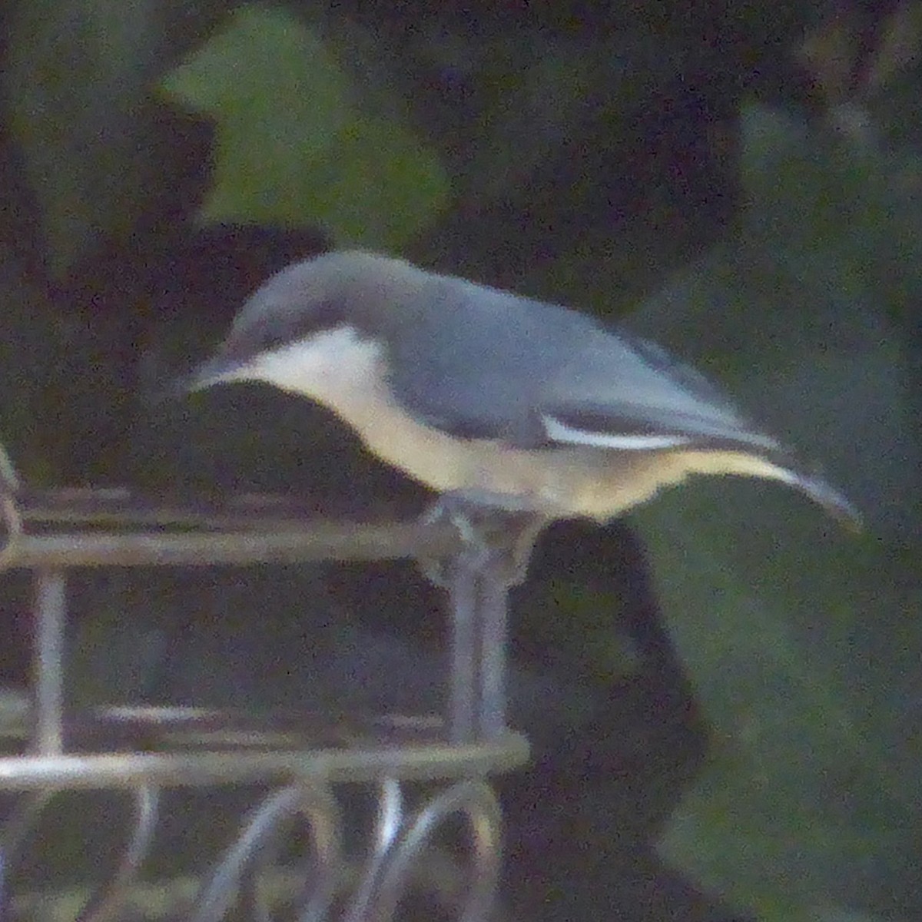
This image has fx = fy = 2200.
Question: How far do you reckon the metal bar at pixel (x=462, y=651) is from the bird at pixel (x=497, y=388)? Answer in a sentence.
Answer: The distance is about 0.067m.

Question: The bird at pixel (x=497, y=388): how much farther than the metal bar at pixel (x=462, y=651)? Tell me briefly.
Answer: Roughly 0.057m.

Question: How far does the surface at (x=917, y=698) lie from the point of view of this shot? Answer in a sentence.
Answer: The surface at (x=917, y=698) sits about 0.365m away.

